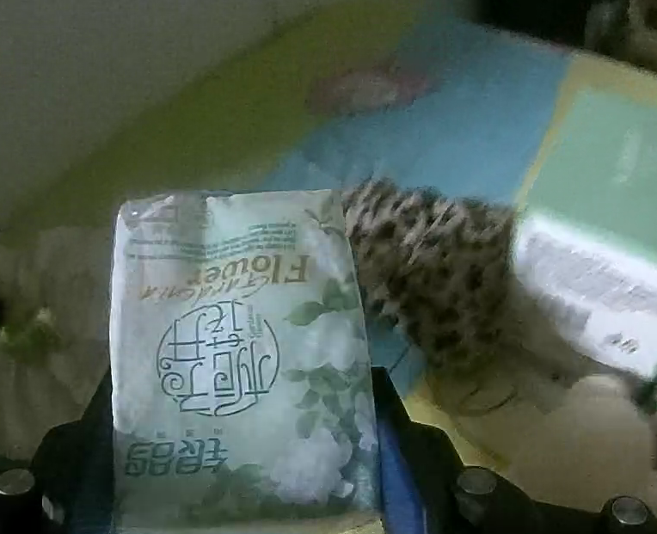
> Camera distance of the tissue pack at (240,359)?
3.9 inches
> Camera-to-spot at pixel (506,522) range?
2.7 inches
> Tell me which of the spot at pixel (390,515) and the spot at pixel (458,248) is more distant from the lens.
The spot at pixel (458,248)
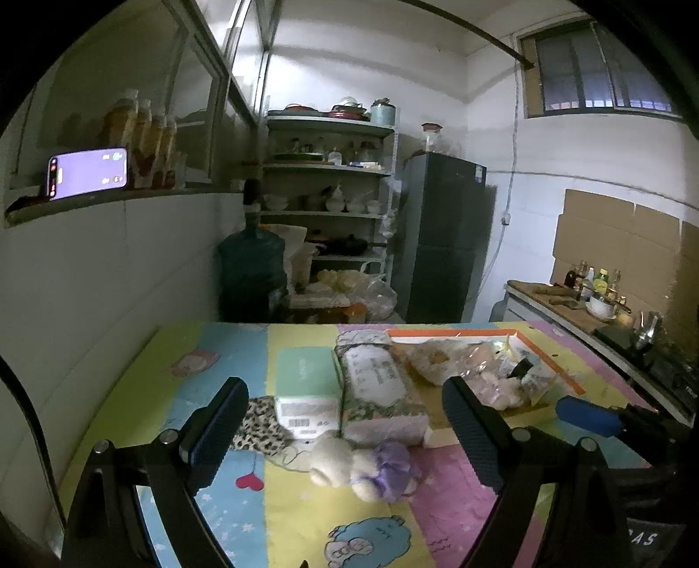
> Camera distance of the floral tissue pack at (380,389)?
10.4 inches
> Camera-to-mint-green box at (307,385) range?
10.0 inches
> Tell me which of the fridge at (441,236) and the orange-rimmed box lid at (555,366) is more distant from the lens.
The fridge
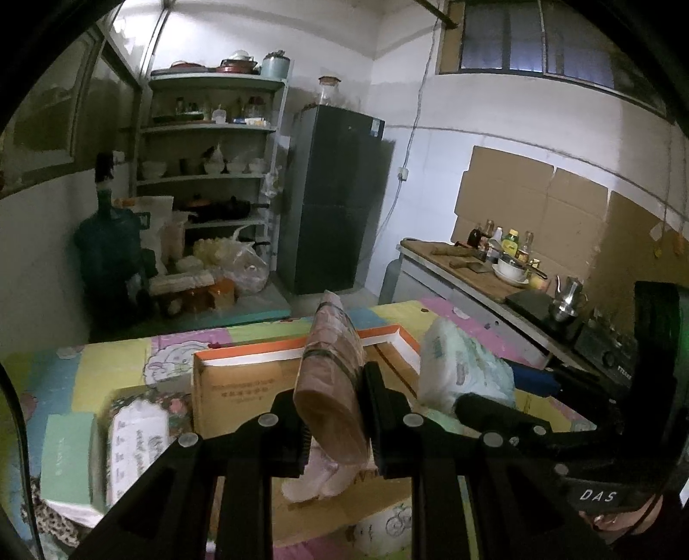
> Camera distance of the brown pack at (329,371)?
3.4 inches
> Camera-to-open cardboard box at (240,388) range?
10.9 inches
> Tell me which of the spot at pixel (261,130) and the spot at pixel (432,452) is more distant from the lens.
The spot at pixel (261,130)
